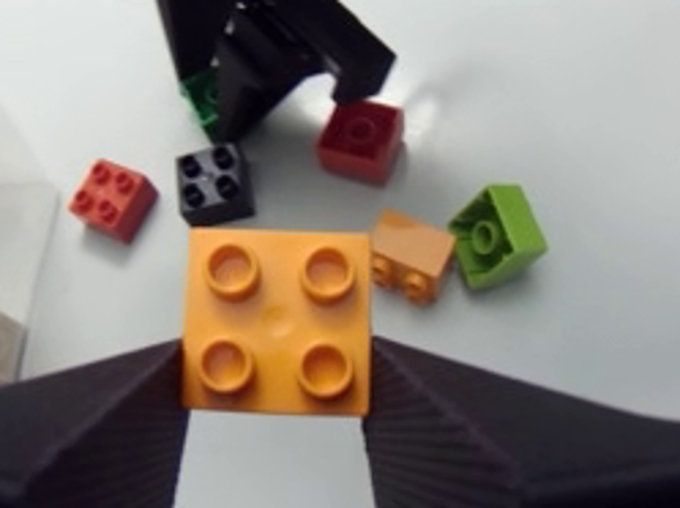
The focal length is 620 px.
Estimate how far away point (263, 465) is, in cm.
23.6
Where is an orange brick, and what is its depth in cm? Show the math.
Position in the image: (277, 320)
Edges: (184, 319), (370, 324)
Apparent span = √((370 - 184)² + (324 - 319)²) = 186 px
Real span ≈ 2.9 cm
Depth = focal length × real span / apparent span = 620 × 2.9 / 186 = 9.7 cm
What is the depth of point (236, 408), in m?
0.09
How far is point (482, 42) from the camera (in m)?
0.31
